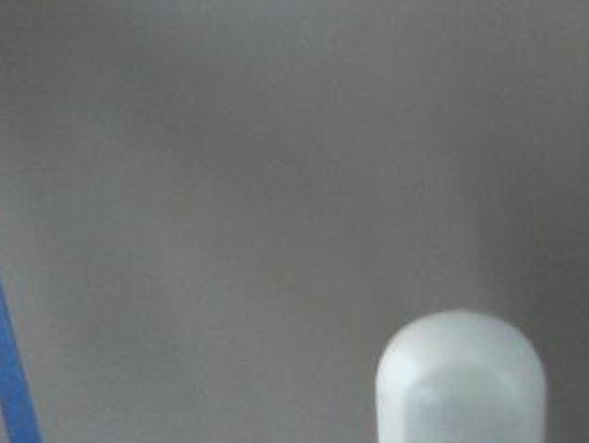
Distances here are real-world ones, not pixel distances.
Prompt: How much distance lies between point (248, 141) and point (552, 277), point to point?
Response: 9.3 cm.

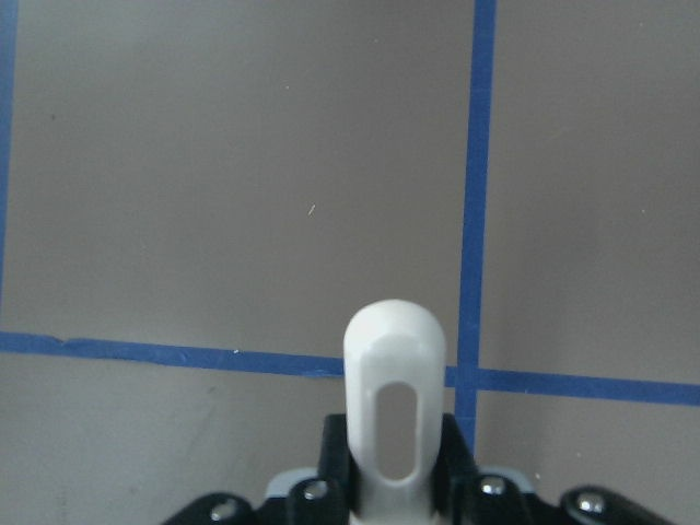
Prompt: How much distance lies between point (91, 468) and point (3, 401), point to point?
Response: 5.6 cm.

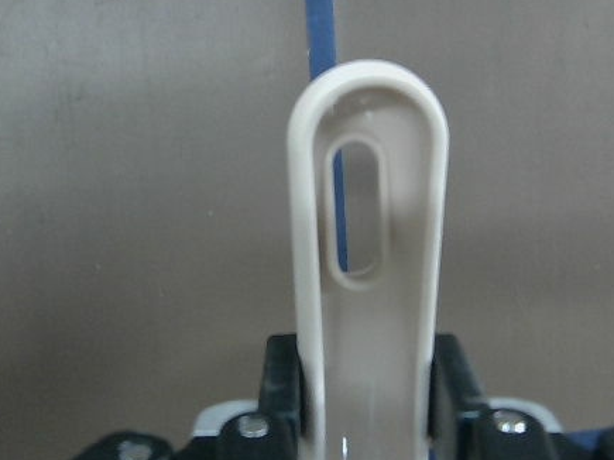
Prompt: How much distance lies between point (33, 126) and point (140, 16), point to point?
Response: 5.4 cm.

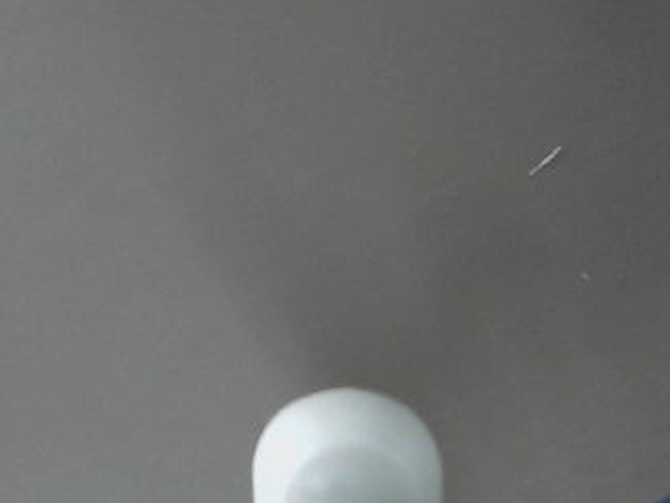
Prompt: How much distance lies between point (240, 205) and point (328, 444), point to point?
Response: 11.5 cm.

